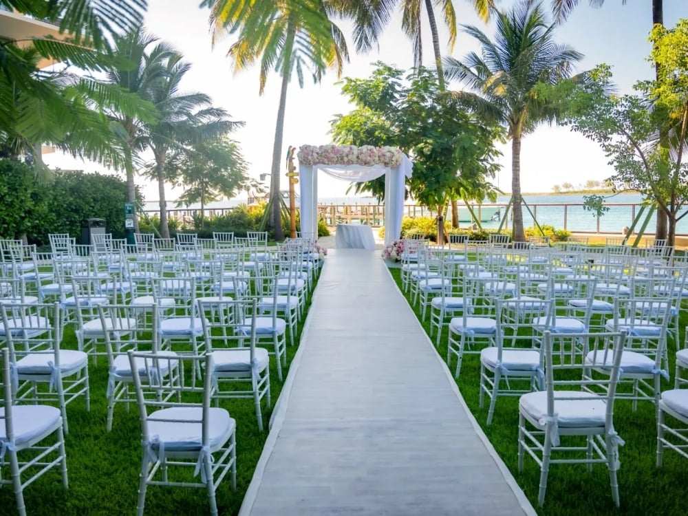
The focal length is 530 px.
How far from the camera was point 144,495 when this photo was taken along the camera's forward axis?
2.38m

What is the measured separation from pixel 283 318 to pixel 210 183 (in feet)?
56.9

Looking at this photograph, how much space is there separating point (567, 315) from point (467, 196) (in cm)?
1177

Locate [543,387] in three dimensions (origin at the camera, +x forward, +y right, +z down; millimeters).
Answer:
(3426, 1290, 835)

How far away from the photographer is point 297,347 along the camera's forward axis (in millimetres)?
5367

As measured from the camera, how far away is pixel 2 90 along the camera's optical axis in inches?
36.4

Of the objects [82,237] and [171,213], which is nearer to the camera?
[82,237]

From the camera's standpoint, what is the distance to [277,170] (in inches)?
701

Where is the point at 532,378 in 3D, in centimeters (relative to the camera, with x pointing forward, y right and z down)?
(381, 136, 87)

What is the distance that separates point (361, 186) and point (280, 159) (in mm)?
3784

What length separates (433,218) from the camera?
61.1 feet

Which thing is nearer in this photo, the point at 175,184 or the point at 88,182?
the point at 88,182

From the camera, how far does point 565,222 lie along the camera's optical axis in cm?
1666

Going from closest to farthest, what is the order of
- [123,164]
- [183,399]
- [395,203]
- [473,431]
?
[123,164] → [473,431] → [183,399] → [395,203]

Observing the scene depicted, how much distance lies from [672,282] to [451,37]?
16.7 m

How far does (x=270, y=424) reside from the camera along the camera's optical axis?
345 cm

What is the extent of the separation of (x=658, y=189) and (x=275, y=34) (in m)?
10.5

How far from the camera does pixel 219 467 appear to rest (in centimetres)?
298

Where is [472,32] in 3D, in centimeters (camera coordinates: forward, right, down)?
(1592, 386, -678)

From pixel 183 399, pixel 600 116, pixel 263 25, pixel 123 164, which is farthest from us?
pixel 600 116

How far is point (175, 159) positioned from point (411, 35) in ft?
35.1

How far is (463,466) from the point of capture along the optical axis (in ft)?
9.51

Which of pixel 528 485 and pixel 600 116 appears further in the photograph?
pixel 600 116
